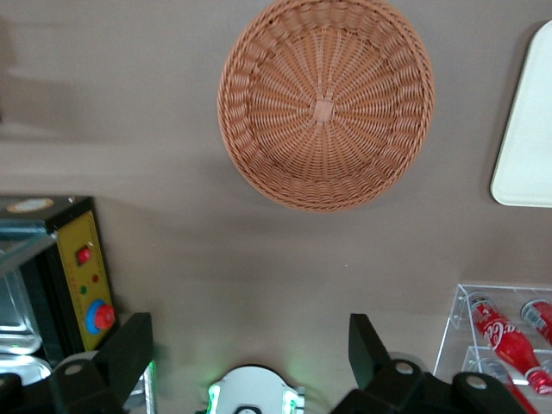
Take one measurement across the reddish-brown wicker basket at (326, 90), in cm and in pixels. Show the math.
True size: about 28.8 cm
Edge pixels: (218, 105), (432, 105)
Size in pixels = 432 - 218 = 214 px
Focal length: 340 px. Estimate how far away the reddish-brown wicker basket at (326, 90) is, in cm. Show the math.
Distance from the camera = focal length * true size / size in pixels = 340 * 28.8 / 214 = 45.8 cm
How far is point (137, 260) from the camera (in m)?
0.616
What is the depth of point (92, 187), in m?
0.570
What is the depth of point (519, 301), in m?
0.602
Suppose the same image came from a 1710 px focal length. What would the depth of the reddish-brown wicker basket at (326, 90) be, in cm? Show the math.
Distance from the camera = focal length * true size / size in pixels = 1710 * 28.8 / 214 = 230.1 cm
